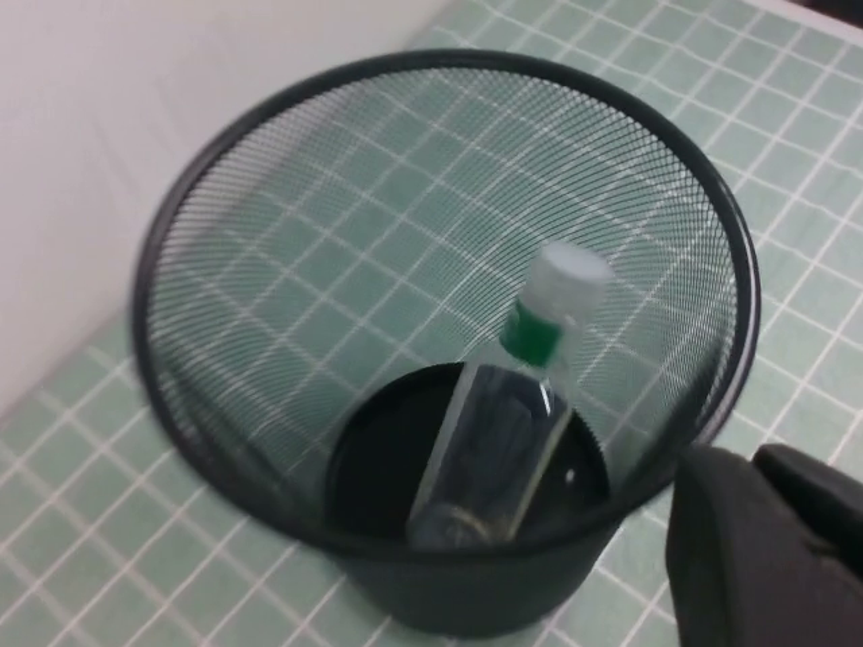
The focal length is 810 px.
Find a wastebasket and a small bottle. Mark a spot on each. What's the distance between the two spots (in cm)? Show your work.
Wastebasket: at (348, 239), depth ≈ 66.7 cm
Small bottle: at (507, 417), depth ≈ 41.4 cm
Gap in the image plane ≈ 16.0 cm
Depth gap = 66.7 - 41.4 = 25.3 cm
Straight-line distance = sqrt(gap in the image plane^2 + depth gap^2) = sqrt(16.0^2 + 25.3^2) = 29.9 cm
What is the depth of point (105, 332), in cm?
65.6
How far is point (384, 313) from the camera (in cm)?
62.6
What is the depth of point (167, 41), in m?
0.549
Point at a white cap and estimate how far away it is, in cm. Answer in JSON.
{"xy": [568, 279], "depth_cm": 38.2}
